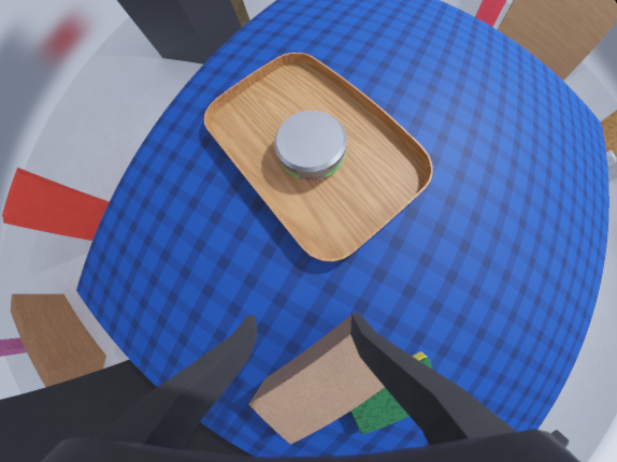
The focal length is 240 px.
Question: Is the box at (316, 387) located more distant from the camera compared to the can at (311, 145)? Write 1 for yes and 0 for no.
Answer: 0

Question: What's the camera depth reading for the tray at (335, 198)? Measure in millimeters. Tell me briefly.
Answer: 287 millimeters.

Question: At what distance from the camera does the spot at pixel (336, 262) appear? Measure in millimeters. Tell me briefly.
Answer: 278 millimeters from the camera.

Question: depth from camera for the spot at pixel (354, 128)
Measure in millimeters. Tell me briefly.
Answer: It's 300 millimeters away.

